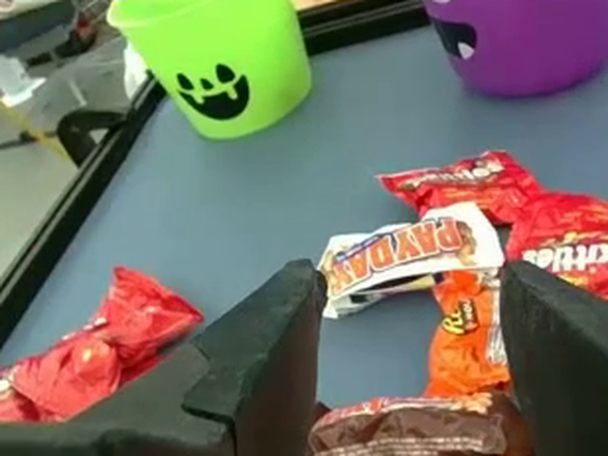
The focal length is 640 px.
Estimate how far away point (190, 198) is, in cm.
46.7
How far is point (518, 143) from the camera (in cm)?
39.0
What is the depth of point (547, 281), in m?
0.10
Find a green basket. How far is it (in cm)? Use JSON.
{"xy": [204, 16], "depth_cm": 44.1}
